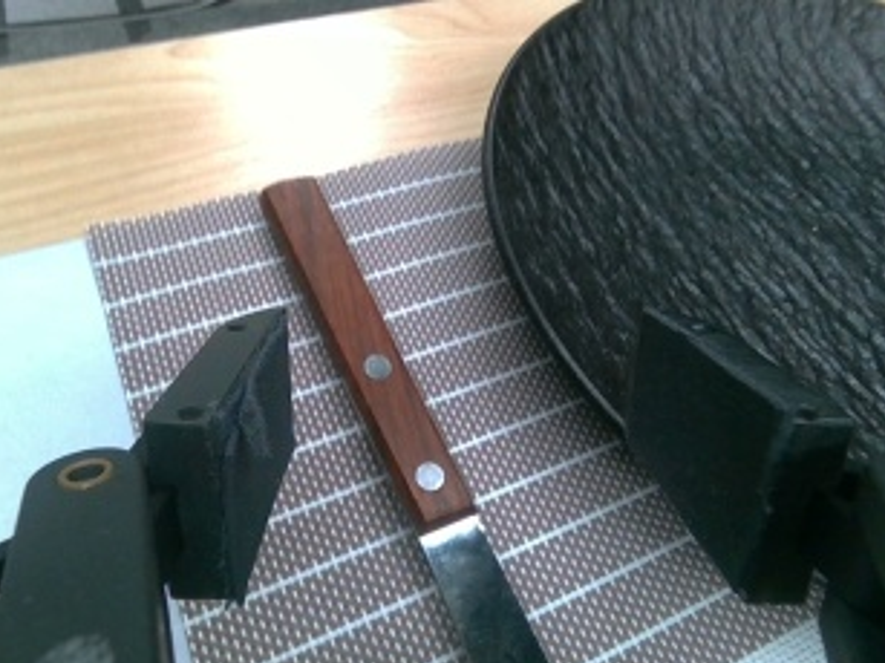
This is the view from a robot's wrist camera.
- Please check if the wooden handle at [298, 211]'s width goes beyond 30 mm.
- No.
- Give the depth of the knife at [505, 655] relative to the camera. (Unit: mm)
- 122 mm.
- The wooden handle at [298, 211] is how far from the camera in mm?
- 161 mm.
